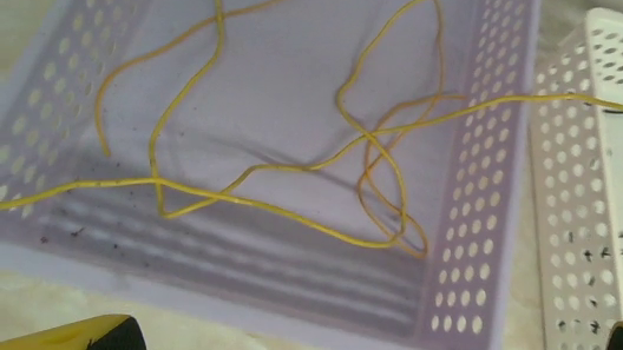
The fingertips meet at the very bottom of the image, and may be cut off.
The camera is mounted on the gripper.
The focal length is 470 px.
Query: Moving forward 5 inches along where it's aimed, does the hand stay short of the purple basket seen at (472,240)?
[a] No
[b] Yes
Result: [b]
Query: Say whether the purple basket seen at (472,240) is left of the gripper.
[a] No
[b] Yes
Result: [a]
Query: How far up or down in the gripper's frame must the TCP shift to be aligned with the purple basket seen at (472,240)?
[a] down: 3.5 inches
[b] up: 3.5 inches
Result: [a]
